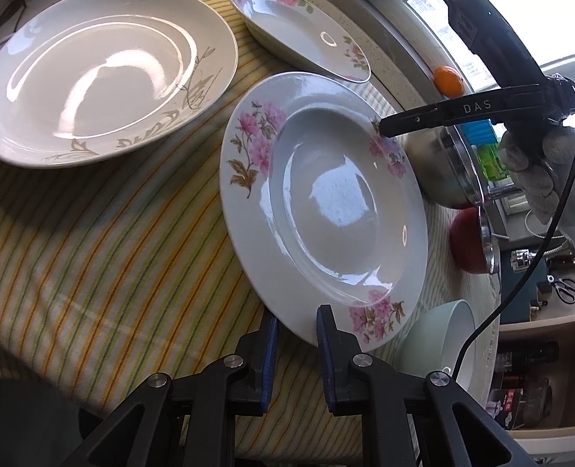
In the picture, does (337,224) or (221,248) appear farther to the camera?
(337,224)

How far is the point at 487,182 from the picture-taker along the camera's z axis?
477 millimetres

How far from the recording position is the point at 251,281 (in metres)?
0.106

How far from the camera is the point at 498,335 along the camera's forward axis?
1.465 ft

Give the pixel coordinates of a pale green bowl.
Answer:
(438, 343)

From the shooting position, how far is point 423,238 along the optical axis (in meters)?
0.209

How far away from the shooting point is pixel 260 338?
0.089 meters

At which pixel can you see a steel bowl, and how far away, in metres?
(446, 171), 0.229 metres

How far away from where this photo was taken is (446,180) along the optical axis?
0.774 feet

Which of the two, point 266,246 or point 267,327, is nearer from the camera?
point 267,327

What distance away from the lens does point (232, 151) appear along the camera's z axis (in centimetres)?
11.6

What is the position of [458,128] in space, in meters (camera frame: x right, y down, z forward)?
(0.360, -0.232, 0.414)

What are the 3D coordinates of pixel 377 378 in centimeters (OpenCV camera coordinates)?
(2.7, 4.4, 6.4)

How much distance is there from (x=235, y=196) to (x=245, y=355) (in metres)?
0.068

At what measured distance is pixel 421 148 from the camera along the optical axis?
0.249 metres

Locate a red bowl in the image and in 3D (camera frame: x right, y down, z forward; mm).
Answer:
(469,243), at (252, 11, 283)

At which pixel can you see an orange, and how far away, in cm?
(447, 80), 35.4 cm

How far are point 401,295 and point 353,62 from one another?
10.10 inches

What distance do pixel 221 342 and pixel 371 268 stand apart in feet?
0.383

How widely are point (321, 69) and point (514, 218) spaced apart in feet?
2.705

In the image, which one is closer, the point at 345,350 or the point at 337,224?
the point at 345,350
